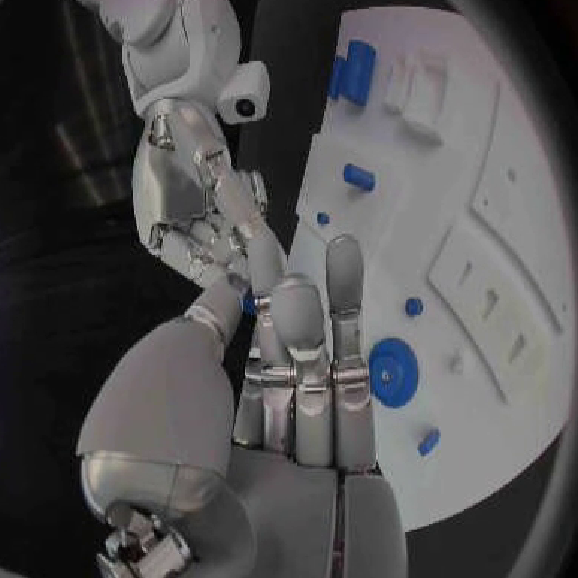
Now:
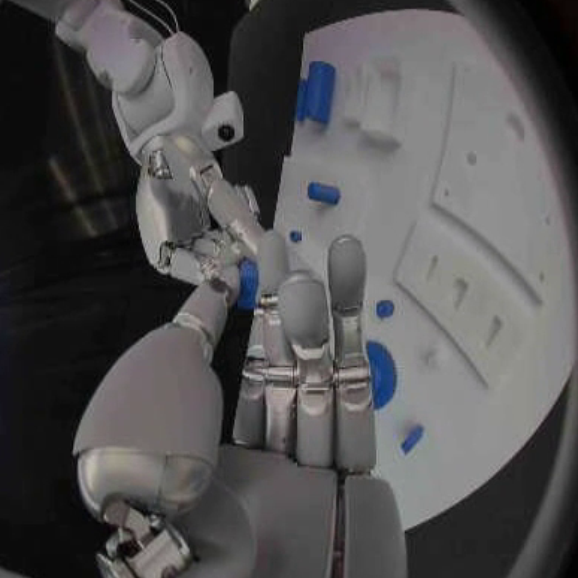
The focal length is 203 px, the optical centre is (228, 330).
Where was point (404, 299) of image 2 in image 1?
[433, 299]
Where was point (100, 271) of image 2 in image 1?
[106, 241]
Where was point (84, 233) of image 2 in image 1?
[90, 201]
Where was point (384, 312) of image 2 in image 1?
[414, 310]
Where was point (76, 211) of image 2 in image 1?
[83, 179]
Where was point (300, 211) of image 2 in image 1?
[329, 193]
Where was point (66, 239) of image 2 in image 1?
[71, 208]
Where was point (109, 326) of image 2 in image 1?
[114, 297]
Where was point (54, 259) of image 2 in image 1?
[59, 227]
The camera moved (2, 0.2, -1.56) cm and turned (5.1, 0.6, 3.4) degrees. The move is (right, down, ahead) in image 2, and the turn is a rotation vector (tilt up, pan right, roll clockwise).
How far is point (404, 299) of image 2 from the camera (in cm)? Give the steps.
Same point in image 1: (433, 299)
Lens distortion: too large to triangulate
Estimated depth: about 14.5 cm
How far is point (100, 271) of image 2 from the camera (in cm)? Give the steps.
Same point in image 1: (106, 241)
Lens distortion: too large to triangulate
Estimated depth: about 130.3 cm
